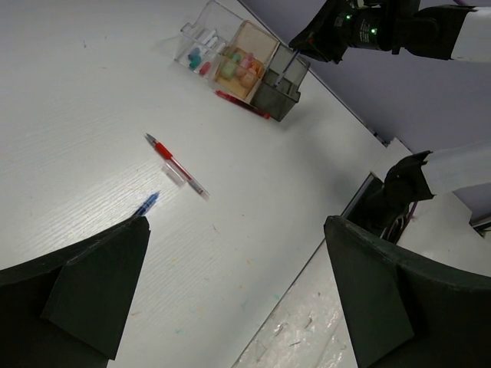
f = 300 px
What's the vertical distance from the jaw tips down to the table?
The tips are 25.3 cm up.
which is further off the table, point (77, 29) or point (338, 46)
It's point (338, 46).
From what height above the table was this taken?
It's 37.8 cm up.
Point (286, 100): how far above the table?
Its height is 5.3 cm.
